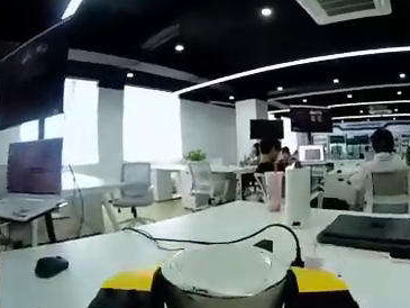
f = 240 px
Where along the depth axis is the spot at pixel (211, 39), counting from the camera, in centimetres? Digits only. 366.4
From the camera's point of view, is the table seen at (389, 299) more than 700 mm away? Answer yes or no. No
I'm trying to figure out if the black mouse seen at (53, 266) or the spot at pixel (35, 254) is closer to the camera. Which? black mouse seen at (53, 266)
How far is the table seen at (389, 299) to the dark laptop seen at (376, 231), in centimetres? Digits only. 31.4
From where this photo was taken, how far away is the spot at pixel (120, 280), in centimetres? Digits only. 8.6
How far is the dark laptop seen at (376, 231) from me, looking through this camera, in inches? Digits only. 21.0
